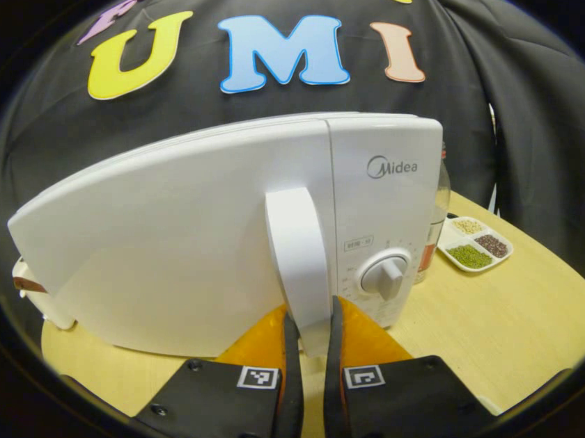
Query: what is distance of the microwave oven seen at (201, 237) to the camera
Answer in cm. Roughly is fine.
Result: About 12 centimeters from the camera.
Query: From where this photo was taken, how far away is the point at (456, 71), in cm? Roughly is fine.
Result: 49 centimeters from the camera.
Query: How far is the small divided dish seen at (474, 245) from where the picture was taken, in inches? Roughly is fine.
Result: 12 inches or so.
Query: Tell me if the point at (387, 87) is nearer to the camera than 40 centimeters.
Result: No
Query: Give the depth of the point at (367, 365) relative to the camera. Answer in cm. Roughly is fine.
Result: Somewhere near 7 centimeters.
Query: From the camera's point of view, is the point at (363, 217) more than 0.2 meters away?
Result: No
